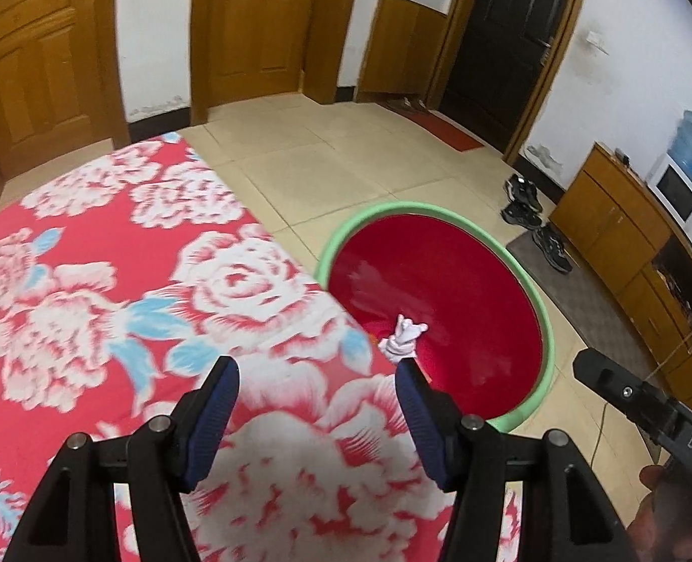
Q1. For this photo, is the spot at pixel (335, 240) or the crumpled white tissue located at (402, 337) closer to the camera?
A. the spot at pixel (335, 240)
B. the crumpled white tissue located at (402, 337)
A1. A

Q2. What's the range from the camera to the spot at pixel (235, 174)?
A. 222.2cm
B. 117.9cm
A2. B

Q3. Can you tell how far the spot at pixel (453, 85) is from the camera?
A. 381.2cm
B. 683.2cm
C. 212.7cm
A3. C

Q4. The spot at pixel (218, 145) is how far from the camera?
A. 90.8cm
B. 130.3cm
A4. B

Q5. I want to know how far the spot at pixel (524, 329) is from the camera.
A. 14.9cm
B. 29.6cm
A5. B

